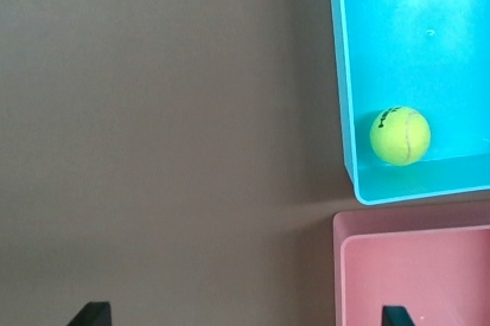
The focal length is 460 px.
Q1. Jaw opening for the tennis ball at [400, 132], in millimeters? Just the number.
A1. 63

